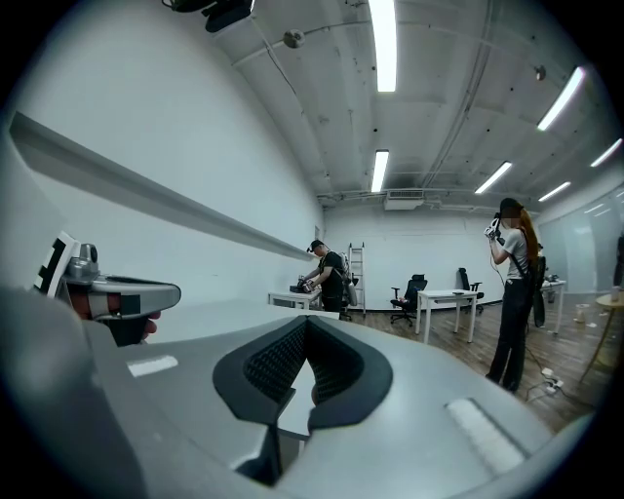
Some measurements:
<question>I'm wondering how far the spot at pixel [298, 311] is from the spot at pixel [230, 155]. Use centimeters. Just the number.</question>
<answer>147.8</answer>
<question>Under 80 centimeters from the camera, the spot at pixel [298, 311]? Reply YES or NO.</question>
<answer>NO</answer>
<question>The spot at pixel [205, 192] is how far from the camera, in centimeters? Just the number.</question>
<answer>90.2</answer>
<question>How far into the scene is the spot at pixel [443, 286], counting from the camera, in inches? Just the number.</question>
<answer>119.2</answer>
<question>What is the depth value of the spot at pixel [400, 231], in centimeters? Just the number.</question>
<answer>364.8</answer>
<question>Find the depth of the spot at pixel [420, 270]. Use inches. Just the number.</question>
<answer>129.9</answer>
